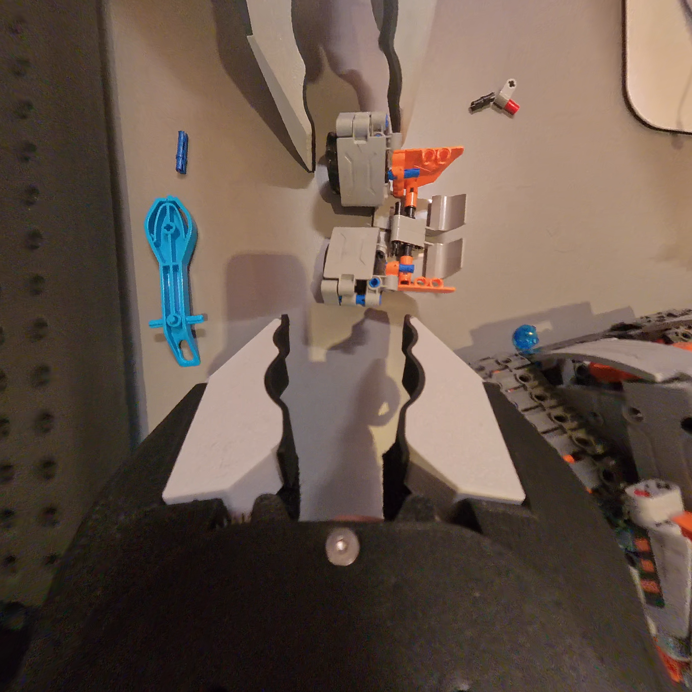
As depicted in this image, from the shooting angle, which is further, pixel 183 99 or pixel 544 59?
pixel 544 59

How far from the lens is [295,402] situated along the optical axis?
0.590 ft

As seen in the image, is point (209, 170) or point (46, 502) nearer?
point (46, 502)

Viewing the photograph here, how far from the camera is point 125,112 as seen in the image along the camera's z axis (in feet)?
0.57

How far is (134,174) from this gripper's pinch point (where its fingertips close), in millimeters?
156

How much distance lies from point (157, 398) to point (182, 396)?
0.045ft

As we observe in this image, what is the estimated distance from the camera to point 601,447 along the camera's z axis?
0.12 m

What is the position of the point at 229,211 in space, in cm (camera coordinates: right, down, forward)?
(-7.2, -8.3, 17.9)

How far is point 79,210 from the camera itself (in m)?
0.15

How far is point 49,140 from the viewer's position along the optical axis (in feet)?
0.48

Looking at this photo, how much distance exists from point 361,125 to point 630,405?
163 mm

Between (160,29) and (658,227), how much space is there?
1.183ft

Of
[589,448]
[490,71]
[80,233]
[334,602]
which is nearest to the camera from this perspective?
[334,602]

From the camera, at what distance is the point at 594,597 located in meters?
0.05

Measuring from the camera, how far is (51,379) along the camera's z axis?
0.468 feet

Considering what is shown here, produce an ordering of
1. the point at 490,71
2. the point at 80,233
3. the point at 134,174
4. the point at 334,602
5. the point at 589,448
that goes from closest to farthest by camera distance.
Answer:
the point at 334,602 < the point at 589,448 < the point at 80,233 < the point at 134,174 < the point at 490,71

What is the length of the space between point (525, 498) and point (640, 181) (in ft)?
0.92

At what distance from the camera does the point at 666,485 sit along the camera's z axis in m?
0.10

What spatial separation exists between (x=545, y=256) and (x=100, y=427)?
11.35 inches

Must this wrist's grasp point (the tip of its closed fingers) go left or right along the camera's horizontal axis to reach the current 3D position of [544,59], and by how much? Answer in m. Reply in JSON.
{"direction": "right", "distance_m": 0.141}

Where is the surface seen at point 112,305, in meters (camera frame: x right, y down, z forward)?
(-0.125, -0.022, 0.156)

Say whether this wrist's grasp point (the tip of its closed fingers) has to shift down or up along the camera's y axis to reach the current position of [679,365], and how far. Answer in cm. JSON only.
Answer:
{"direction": "down", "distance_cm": 2.2}

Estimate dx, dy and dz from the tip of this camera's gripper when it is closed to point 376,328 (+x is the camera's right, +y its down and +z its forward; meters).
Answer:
(0.019, 0.003, 0.035)

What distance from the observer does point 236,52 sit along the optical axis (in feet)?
0.60

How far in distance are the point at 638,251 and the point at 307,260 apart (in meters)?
0.24

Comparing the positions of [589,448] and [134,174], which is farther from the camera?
[134,174]

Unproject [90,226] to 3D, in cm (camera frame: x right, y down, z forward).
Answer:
(-13.4, -6.3, 15.3)
